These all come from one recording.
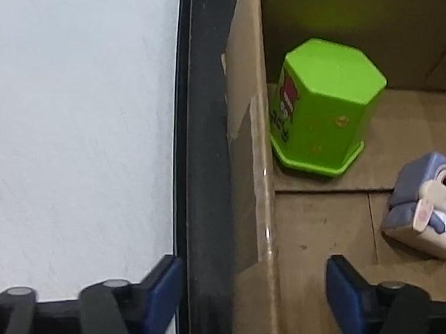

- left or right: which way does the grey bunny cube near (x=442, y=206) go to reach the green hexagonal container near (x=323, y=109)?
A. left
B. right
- A. left
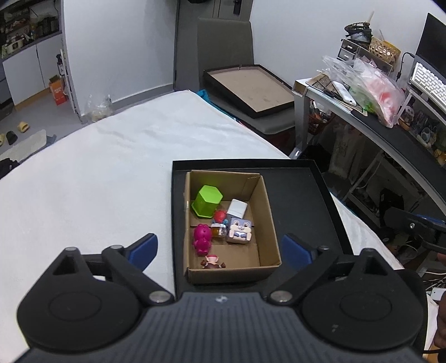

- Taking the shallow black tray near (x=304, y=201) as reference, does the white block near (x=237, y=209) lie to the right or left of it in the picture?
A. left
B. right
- A. left
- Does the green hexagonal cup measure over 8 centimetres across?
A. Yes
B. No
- B. No
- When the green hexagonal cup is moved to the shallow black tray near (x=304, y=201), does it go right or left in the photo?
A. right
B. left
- A. right
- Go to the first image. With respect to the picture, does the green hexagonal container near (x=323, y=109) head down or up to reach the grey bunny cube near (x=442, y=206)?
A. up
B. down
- B. down
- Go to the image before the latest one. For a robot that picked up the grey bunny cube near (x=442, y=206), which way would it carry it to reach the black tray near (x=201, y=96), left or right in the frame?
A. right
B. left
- B. left
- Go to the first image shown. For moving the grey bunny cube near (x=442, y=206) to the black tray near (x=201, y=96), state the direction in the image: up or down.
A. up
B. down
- A. up
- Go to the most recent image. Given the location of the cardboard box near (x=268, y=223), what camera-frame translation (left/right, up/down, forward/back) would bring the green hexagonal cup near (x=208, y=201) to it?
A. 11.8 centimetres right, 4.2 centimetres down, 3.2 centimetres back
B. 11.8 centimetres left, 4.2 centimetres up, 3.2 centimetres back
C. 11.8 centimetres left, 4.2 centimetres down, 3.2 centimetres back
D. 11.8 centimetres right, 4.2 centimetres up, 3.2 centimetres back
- A. 11.8 centimetres right, 4.2 centimetres down, 3.2 centimetres back
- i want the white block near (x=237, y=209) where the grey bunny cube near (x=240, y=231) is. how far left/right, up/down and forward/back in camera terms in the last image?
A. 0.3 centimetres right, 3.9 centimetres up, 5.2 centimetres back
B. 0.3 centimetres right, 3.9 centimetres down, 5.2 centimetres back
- B. 0.3 centimetres right, 3.9 centimetres down, 5.2 centimetres back
